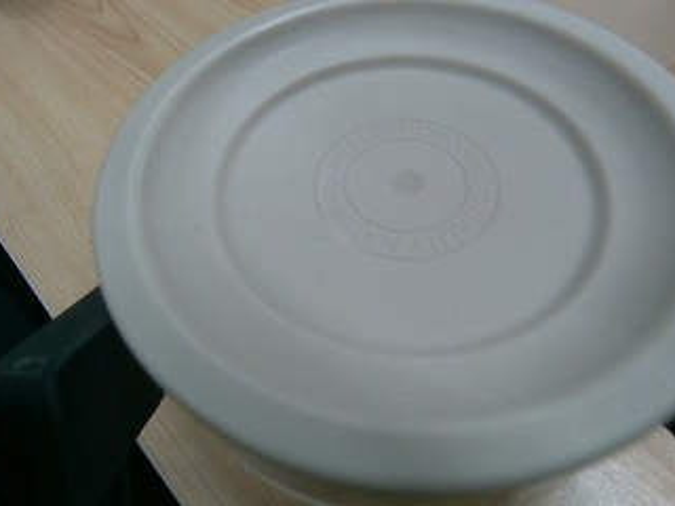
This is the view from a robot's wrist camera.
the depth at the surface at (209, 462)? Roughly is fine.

About 120 millimeters

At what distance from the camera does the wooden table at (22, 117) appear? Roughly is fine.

About 205 millimeters

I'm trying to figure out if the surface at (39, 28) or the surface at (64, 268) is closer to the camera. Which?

The surface at (64, 268)

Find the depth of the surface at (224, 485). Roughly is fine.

About 117 millimeters

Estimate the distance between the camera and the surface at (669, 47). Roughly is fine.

About 164 millimeters

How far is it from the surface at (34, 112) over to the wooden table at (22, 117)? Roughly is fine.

About 6 millimeters

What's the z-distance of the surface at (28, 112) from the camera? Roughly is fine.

About 206 millimeters

